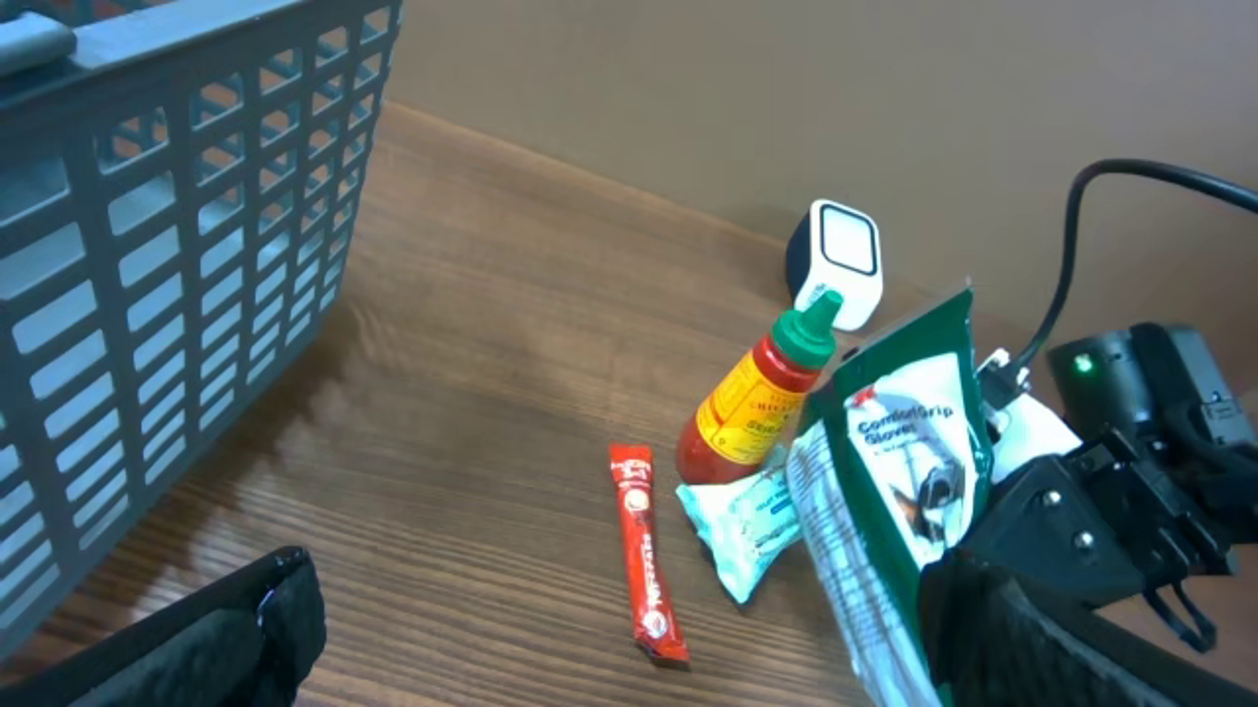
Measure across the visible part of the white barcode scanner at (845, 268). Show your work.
Actual span ~ 11.0 cm
Endpoints: (791, 241), (881, 286)
Span in the image = sqrt((881 - 791)**2 + (286 - 241)**2) = 101 px
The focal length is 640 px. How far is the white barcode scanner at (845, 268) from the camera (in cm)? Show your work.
Depth = focal length * actual span / span in the image = 640 * 11.0 / 101 = 69.7 cm
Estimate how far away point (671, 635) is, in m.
0.381
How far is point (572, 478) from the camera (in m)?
0.451
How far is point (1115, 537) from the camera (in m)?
0.285
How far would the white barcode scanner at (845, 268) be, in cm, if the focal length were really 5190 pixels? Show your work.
Depth = focal length * actual span / span in the image = 5190 * 11.0 / 101 = 565.2 cm
